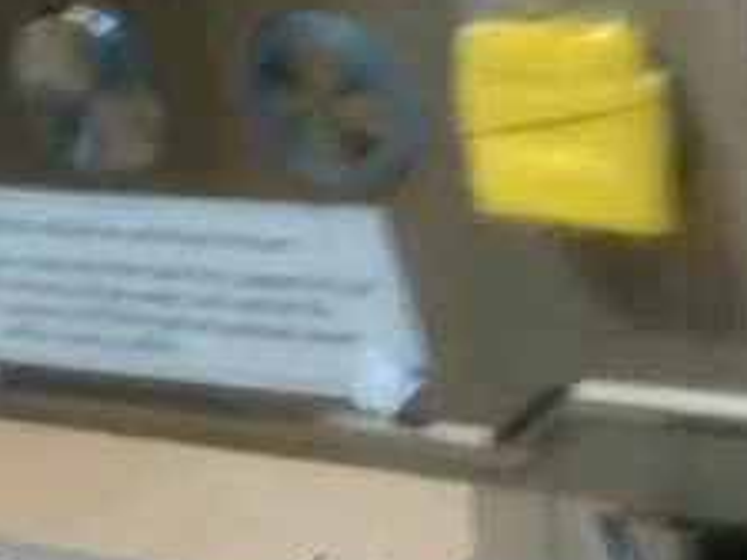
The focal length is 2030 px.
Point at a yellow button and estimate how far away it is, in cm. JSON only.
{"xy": [565, 101], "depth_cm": 18.1}
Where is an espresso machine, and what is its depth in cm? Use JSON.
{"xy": [678, 88], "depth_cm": 17.9}
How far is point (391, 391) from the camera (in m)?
0.217
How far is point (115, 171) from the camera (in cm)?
21.9
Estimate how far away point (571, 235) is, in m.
0.194
